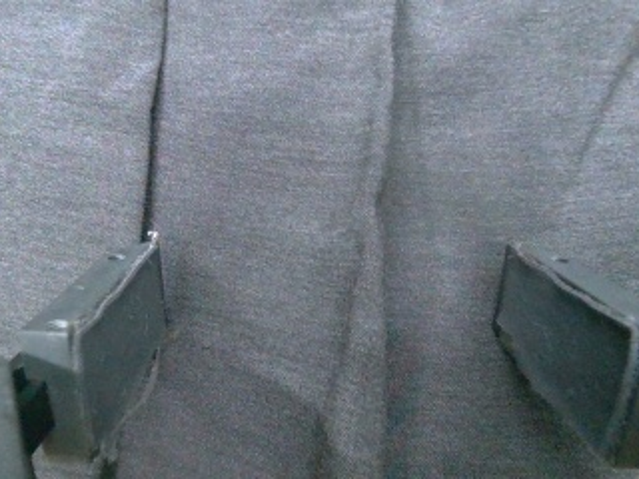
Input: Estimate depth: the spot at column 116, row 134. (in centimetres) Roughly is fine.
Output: Around 12 centimetres
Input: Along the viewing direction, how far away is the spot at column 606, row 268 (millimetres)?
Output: Around 109 millimetres
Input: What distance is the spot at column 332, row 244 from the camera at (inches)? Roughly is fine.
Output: Around 4 inches
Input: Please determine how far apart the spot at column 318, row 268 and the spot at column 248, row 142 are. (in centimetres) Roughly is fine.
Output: Around 4 centimetres
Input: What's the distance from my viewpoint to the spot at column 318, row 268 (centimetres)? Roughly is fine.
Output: Around 11 centimetres
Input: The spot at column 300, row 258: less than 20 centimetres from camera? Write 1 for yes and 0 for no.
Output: 1
